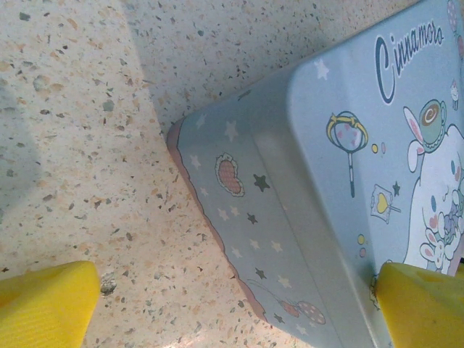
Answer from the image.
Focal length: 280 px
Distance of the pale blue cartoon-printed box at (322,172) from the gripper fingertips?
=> About 45 mm.
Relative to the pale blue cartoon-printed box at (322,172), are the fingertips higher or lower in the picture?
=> Lower.
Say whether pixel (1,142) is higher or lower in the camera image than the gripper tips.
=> Higher.
